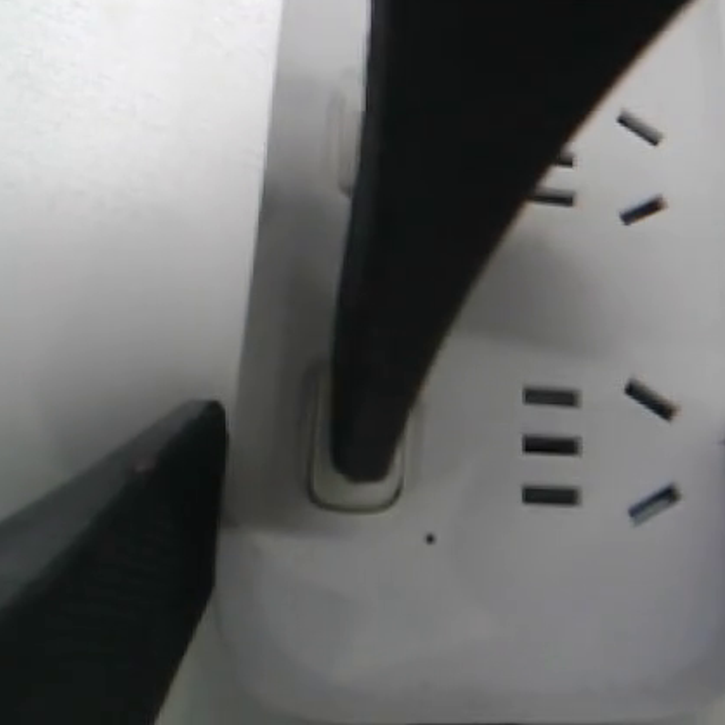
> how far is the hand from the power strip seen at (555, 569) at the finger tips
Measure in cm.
1.5
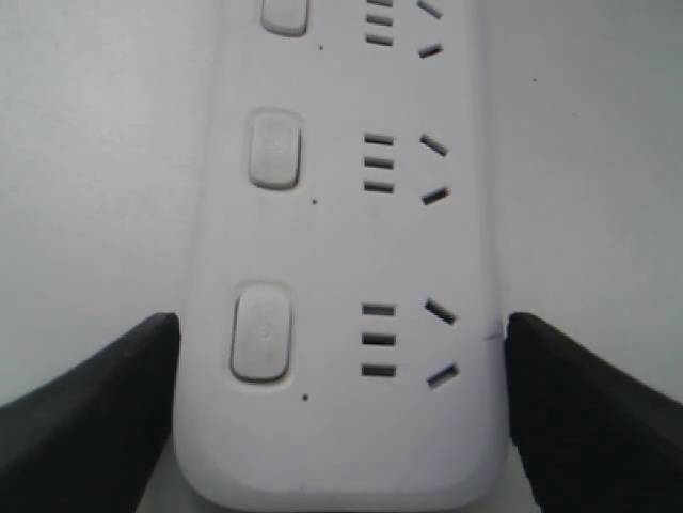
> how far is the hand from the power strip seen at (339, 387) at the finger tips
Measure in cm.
1.3
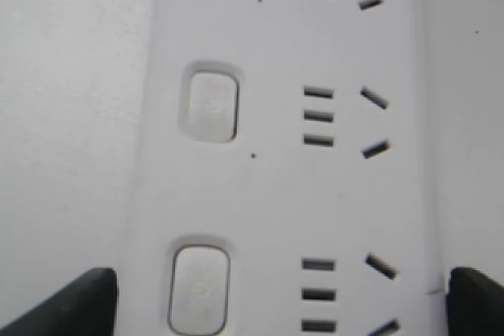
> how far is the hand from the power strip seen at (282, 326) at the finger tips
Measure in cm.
1.1
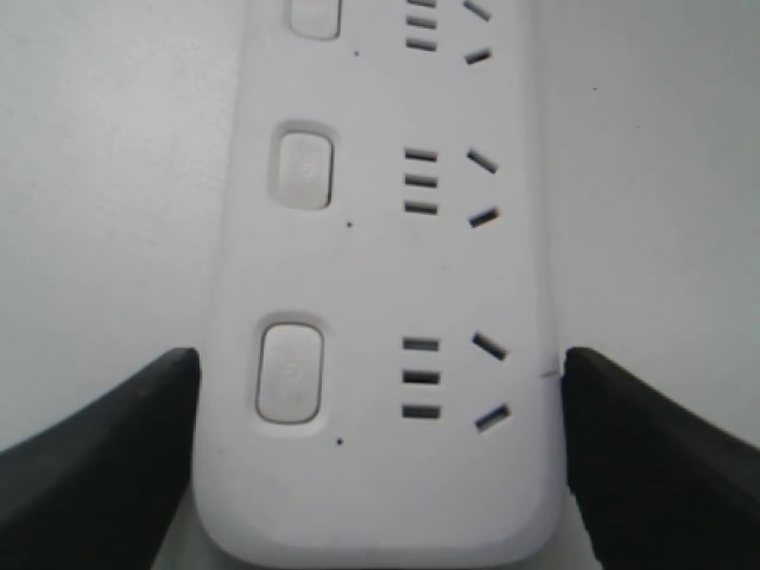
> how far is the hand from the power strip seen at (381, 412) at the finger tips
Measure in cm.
1.1
